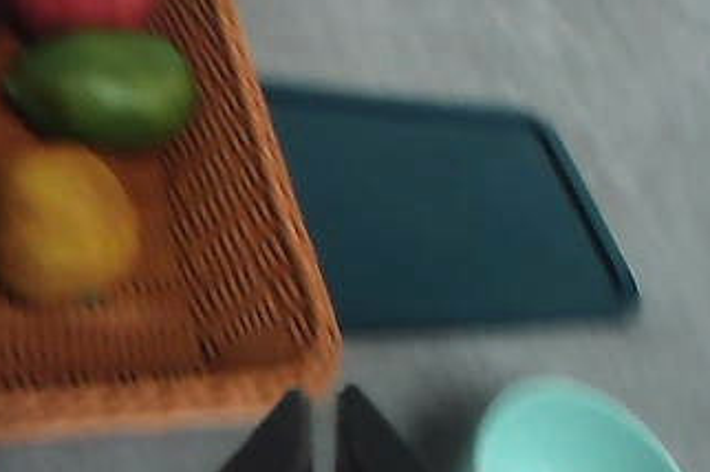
Relative to the green fruit at (104, 84), is the gripper positioned on the left or the right in this image?
Right
Along the image's horizontal axis, which side of the yellow-orange fruit at (60, 221) do the jaws fall on?
Right
Moving the green fruit at (104, 84) toward the yellow-orange fruit at (60, 221): up or down, as seen in the picture?
Down
